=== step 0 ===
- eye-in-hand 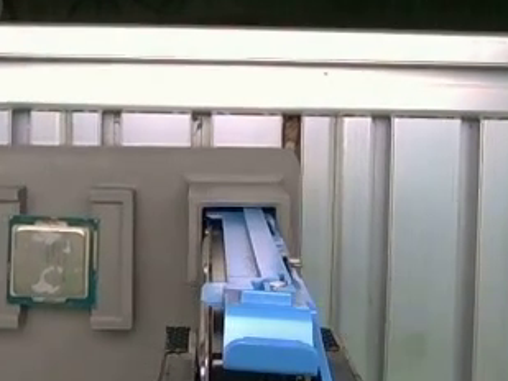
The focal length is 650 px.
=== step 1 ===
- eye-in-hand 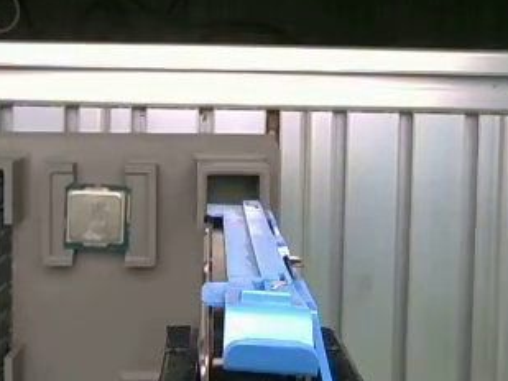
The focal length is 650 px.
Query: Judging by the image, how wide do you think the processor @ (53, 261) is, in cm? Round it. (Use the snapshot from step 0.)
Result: 4
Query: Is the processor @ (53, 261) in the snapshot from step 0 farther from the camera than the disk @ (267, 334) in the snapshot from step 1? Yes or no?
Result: yes
